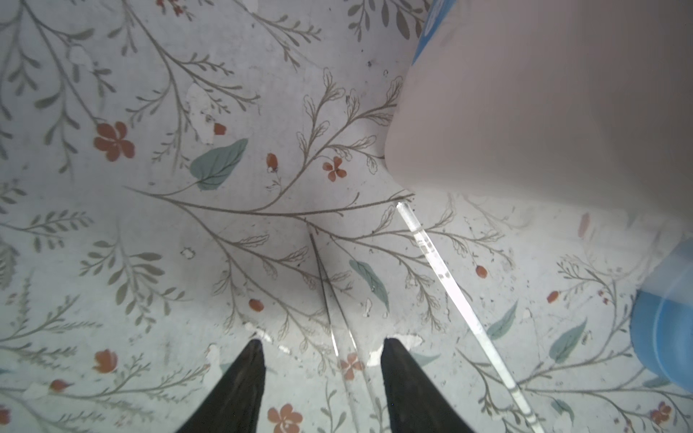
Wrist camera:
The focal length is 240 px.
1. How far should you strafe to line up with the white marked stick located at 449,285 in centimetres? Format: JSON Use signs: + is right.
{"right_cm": 7.3}
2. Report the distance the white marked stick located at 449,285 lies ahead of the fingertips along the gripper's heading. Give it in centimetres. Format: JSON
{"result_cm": 4.5}
